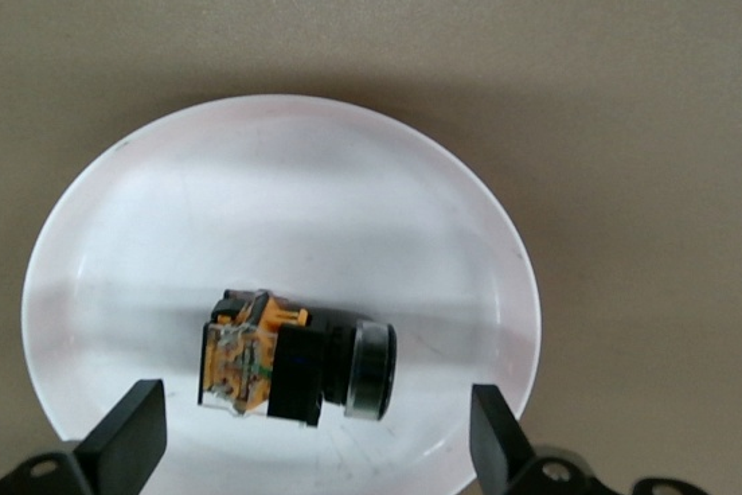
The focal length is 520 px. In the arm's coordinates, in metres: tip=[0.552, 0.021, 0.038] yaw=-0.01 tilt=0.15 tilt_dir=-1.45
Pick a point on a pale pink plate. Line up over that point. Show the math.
Pale pink plate: at (281, 190)
Spot straight below the gripper: (323, 370)
Offset right in the image ≈ -0.014 m
Offset up in the image ≈ 0.058 m
Image right, in the arm's axes = (cos(yaw), sin(yaw)) = (cos(-0.01), sin(-0.01)) = (1.000, -0.010)
Image up, in the arm's axes = (-sin(yaw), cos(yaw)) = (0.010, 1.000)
Move = offset right × image right + offset up × image up = -0.014 × (1.000, -0.010) + 0.058 × (0.010, 1.000) = (-0.013, 0.058) m
Target = tip + move = (0.552, 0.021) + (-0.013, 0.058) = (0.539, 0.079) m
Distance to move = √((-0.013)² + 0.058²) = 0.059 m
Lined up already (within 0.02 m)? 0.059 ≥ 0.02, so no
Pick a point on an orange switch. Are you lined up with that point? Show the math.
Orange switch: at (292, 357)
Spot straight below the gripper: (323, 370)
Offset right in the image ≈ -0.010 m
Offset up in the image ≈ 0.005 m
Image right, in the arm's axes = (cos(yaw), sin(yaw)) = (cos(-0.01), sin(-0.01)) = (1.000, -0.010)
Image up, in the arm's axes = (-sin(yaw), cos(yaw)) = (0.010, 1.000)
Move = offset right × image right + offset up × image up = -0.010 × (1.000, -0.010) + 0.005 × (0.010, 1.000) = (-0.010, 0.005) m
Target = tip + move = (0.552, 0.021) + (-0.010, 0.005) = (0.542, 0.026) m
Distance to move = √((-0.010)² + 0.005²) = 0.011 m
Lined up (within 0.02 m)? 0.011 < 0.02, so yes
